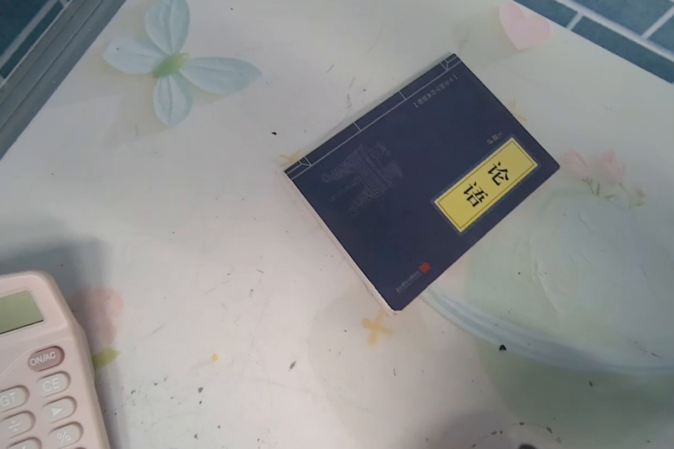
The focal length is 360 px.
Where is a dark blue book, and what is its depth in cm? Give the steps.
Position in the image: (421, 181)
Edges: (363, 114), (477, 241)
Size in pixels = √((477 − 363)² + (241 − 114)²) = 171 px
Real size ≈ 12.9 cm
Distance from the camera = focal length × real size ÷ size in pixels = 360 × 12.9 ÷ 171 = 27.2 cm
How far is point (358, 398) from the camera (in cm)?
24.6
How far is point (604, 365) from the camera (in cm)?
27.5
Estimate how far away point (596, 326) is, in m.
0.28
